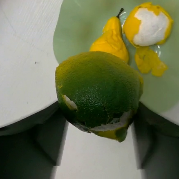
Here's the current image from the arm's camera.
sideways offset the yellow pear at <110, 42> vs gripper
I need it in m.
0.012 m right
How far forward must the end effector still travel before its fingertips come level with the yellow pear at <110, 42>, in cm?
11.2 cm
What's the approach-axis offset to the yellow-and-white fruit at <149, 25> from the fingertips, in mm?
122 mm
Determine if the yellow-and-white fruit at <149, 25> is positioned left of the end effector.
No
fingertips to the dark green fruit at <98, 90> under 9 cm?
Yes
